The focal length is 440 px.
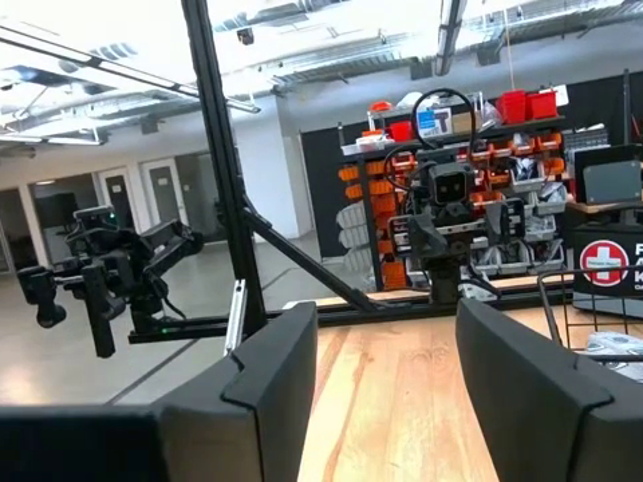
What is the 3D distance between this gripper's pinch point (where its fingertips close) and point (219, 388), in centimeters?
5.5

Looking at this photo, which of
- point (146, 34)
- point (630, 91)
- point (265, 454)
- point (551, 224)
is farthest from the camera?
point (630, 91)

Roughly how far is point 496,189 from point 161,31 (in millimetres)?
3309

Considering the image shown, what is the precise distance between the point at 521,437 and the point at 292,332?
0.045m

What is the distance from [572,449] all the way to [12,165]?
6.470 m

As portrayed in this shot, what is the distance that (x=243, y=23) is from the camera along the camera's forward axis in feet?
12.716

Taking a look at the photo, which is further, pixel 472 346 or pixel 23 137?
pixel 23 137

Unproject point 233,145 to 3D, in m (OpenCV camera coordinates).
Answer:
(-0.157, -0.173, 0.794)

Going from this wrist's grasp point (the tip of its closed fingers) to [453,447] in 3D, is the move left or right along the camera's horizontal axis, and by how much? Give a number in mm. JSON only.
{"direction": "right", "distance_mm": 107}

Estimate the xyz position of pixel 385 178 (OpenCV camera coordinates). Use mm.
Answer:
(400, -386, 2686)

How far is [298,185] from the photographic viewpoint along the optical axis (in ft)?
17.217

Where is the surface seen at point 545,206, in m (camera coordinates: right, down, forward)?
(1.090, -0.166, 2.042)

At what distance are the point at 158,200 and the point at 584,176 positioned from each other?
4.635 meters

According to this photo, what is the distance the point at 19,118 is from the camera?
492.1cm

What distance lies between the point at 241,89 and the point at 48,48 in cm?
195.9

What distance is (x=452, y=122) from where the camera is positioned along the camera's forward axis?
220.5 cm

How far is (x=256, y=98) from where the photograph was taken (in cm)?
519.6

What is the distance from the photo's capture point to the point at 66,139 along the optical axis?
5.252 metres

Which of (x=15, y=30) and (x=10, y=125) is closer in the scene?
(x=15, y=30)

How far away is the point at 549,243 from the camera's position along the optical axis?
83.88 inches

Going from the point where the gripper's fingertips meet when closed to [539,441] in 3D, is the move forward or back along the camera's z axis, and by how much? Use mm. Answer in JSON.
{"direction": "back", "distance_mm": 41}

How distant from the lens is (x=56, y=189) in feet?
17.421

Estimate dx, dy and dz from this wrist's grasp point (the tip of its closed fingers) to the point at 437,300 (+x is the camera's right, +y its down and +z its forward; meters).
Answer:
(0.187, 0.084, 0.637)

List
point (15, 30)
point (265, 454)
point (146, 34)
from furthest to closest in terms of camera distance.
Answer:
point (146, 34) > point (15, 30) > point (265, 454)

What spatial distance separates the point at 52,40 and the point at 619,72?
552.5cm

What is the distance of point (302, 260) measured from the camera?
0.796 meters

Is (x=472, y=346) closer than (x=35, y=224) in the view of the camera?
Yes
